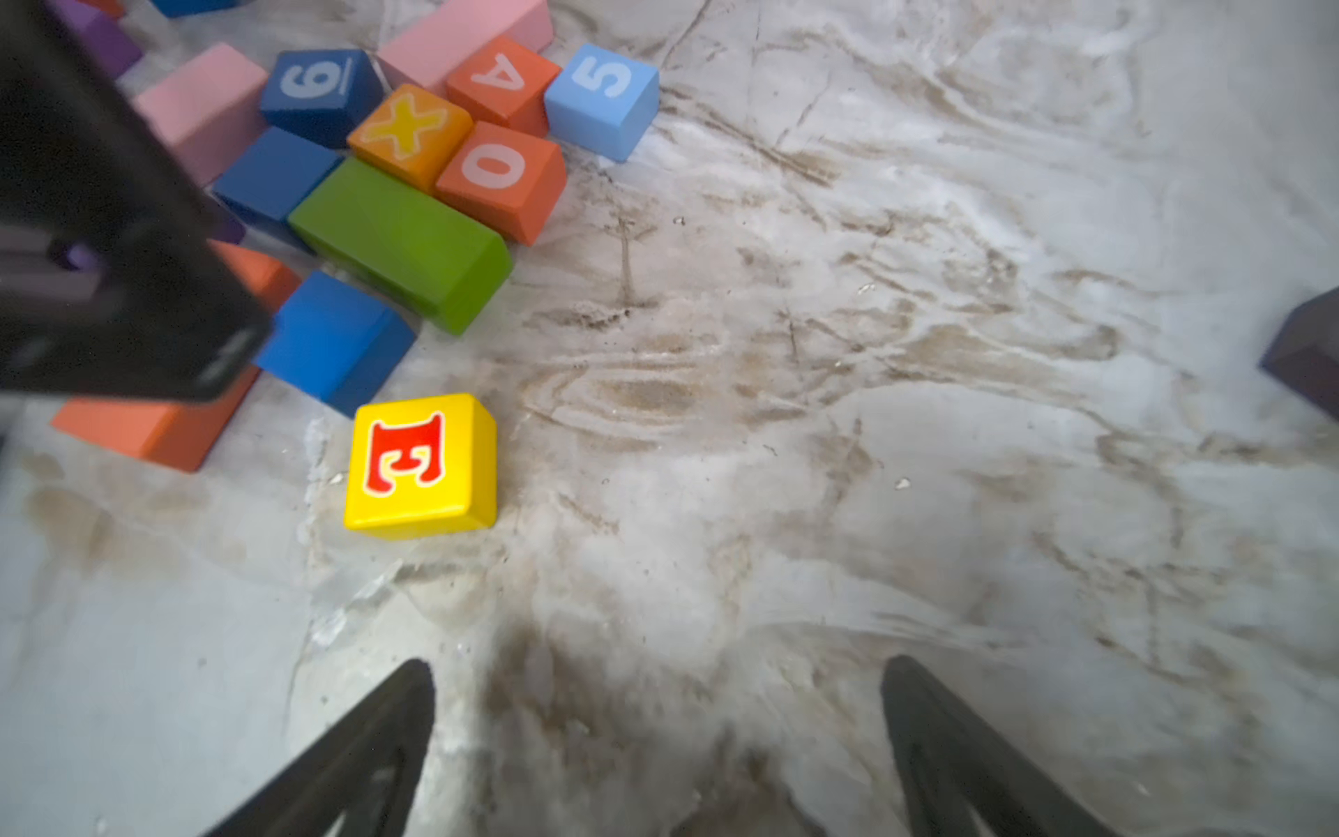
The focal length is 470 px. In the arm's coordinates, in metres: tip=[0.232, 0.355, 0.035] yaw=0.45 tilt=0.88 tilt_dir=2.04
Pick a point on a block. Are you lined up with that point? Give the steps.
Block: pixel (374, 224)
Going straight down, the gripper lands at: (664, 677)
Gap right in the picture ≈ -0.086 m
Gap up in the picture ≈ 0.112 m
Picture right, in the arm's axes = (cos(yaw), sin(yaw)) = (cos(0.45), sin(0.45)) = (0.900, 0.435)
Picture up, in the arm's axes = (-sin(yaw), cos(yaw)) = (-0.435, 0.900)
Move = gap right × picture right + gap up × picture up = -0.086 × (0.900, 0.435) + 0.112 × (-0.435, 0.900) = (-0.126, 0.063) m
Goal = tip + move = (0.232, 0.355) + (-0.126, 0.063) = (0.106, 0.418) m
Distance to move = √((-0.126)² + 0.063²) = 0.141 m
Lined up (within 0.02 m)? 0.141 ≥ 0.02, so no
